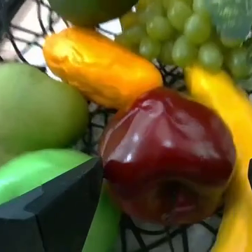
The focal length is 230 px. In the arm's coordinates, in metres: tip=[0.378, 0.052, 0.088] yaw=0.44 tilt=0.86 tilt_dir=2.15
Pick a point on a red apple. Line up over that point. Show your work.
Red apple: at (165, 157)
Spot straight below the gripper: (177, 167)
Offset right in the image ≈ -0.003 m
Offset up in the image ≈ 0.000 m
Image right, in the arm's axes = (cos(yaw), sin(yaw)) = (cos(0.44), sin(0.44)) = (0.905, 0.426)
Image up, in the arm's axes = (-sin(yaw), cos(yaw)) = (-0.426, 0.905)
Move = offset right × image right + offset up × image up = -0.003 × (0.905, 0.426) + 0.000 × (-0.426, 0.905) = (-0.003, -0.001) m
New position = tip + move = (0.378, 0.052) + (-0.003, -0.001) = (0.375, 0.051) m
Distance to move = √((-0.003)² + (-0.001)²) = 0.003 m
Lined up before the move (within 0.02 m)? 0.003 < 0.02, so yes
